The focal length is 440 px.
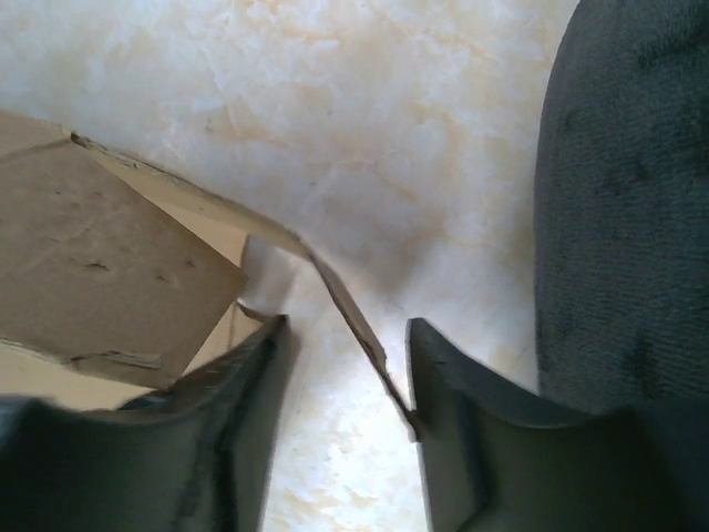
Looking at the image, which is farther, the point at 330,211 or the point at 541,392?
the point at 330,211

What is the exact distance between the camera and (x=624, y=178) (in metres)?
0.150

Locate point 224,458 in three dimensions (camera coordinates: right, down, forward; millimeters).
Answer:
(-23, 33, 76)

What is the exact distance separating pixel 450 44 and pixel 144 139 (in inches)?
9.09

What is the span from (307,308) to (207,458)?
251mm

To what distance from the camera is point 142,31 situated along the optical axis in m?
0.315

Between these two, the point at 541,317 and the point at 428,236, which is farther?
the point at 428,236

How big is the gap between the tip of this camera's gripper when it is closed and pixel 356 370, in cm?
17.8

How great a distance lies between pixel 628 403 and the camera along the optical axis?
0.151 m

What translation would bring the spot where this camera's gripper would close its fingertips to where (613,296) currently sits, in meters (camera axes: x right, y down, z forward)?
(0.097, -0.010, 0.006)

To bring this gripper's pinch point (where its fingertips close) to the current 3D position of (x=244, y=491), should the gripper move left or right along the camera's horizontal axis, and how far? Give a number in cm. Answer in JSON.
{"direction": "left", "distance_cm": 1.9}

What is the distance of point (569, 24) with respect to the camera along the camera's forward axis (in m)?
0.205

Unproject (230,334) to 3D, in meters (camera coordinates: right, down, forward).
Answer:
(-0.092, 0.048, 0.323)

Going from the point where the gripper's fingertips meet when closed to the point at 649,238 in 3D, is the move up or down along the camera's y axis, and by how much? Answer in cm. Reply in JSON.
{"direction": "up", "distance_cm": 3.0}

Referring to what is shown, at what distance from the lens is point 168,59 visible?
315 mm

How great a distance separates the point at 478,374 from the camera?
9.3 centimetres

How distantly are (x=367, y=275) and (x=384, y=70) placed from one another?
145 mm

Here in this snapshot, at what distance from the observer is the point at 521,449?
0.051 meters

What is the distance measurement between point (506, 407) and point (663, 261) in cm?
9.8

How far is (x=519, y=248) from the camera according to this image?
30.4 centimetres

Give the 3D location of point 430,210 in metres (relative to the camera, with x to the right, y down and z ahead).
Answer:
(0.054, -0.042, 0.307)

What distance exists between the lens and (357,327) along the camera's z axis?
1.037 ft

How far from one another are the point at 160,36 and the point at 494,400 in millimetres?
349

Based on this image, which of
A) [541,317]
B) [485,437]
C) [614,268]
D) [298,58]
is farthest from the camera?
[298,58]

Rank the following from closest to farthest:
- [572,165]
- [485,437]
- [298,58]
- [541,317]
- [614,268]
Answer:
[485,437] → [614,268] → [572,165] → [541,317] → [298,58]

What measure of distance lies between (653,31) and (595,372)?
0.123 m

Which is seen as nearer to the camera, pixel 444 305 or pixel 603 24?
pixel 603 24
